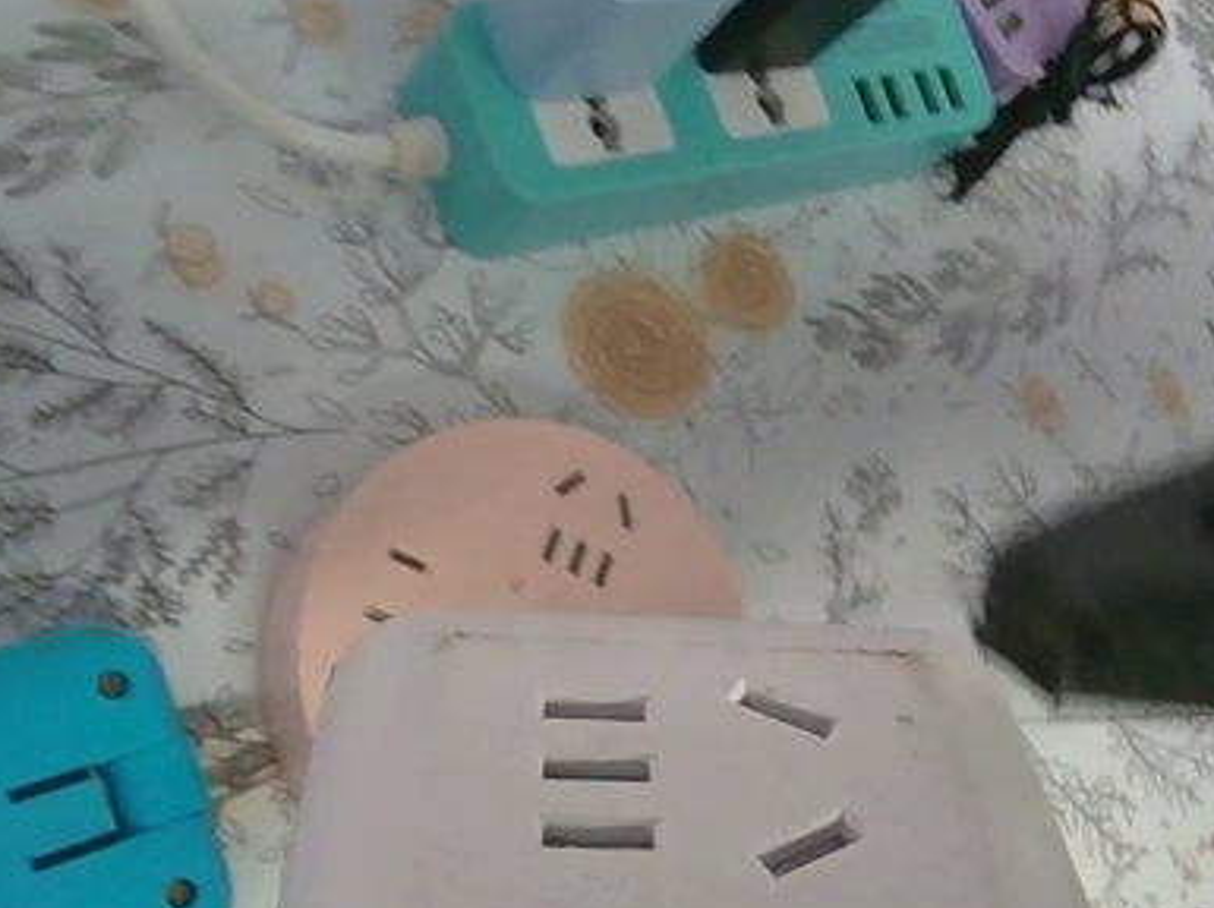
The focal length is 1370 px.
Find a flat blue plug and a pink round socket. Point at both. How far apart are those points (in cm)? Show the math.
Flat blue plug: at (26, 824), depth ≈ 23.6 cm
Pink round socket: at (496, 543), depth ≈ 27.7 cm
Offset across the image ≈ 9.1 cm
Depth offset = 27.7 − 23.6 = 4.1 cm
Distance = √(offset across the image² + depth offset²) = √(9.1² + 4.1²) = 10.0 cm
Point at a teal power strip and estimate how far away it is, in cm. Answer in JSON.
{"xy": [714, 133], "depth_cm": 32.5}
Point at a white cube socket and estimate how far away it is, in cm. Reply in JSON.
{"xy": [685, 890], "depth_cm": 9.0}
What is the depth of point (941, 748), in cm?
10.2
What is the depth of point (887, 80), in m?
0.359
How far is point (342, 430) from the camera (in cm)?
29.6
